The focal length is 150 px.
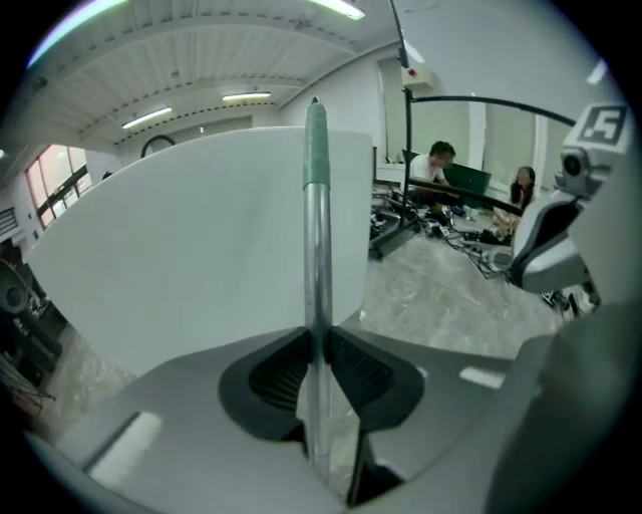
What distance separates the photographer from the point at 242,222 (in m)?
0.194

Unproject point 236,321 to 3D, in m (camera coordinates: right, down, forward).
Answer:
(-0.155, 0.116, 0.244)

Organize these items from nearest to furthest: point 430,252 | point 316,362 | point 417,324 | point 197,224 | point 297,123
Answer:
point 316,362 → point 197,224 → point 417,324 → point 430,252 → point 297,123

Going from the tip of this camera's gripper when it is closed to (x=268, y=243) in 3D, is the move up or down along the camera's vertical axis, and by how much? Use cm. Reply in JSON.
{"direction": "up", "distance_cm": 7.6}

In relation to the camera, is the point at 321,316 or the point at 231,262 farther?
the point at 231,262

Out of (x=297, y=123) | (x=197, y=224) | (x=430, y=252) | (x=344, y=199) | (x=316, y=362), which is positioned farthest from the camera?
(x=297, y=123)

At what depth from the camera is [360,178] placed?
1.047ft

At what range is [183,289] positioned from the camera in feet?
0.559

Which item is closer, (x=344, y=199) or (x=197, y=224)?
(x=197, y=224)

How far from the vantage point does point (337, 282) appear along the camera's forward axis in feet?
1.294

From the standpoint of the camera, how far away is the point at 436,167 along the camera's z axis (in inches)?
48.46

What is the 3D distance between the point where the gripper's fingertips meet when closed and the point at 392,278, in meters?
0.652

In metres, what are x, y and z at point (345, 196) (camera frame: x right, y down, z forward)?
(0.052, -0.133, 0.309)

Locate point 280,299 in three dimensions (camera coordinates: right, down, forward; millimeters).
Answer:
(-81, 82, 288)

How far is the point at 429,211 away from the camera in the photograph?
117.8cm

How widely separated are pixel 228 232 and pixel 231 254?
0.109 feet

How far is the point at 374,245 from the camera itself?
2.581 ft

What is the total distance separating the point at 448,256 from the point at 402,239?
305 millimetres

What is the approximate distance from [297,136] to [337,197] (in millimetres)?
139

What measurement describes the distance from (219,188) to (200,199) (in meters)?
0.027

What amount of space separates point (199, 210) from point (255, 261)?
10.9 cm

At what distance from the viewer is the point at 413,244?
893 mm

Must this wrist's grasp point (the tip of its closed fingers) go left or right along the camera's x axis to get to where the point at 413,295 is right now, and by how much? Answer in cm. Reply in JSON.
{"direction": "right", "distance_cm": 38.2}

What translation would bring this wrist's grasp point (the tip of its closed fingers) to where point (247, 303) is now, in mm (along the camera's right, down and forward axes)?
(-138, 27, 136)

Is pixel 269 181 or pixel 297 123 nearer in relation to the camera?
pixel 269 181

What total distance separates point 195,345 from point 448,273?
38.94 inches

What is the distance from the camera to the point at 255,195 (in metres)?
0.191
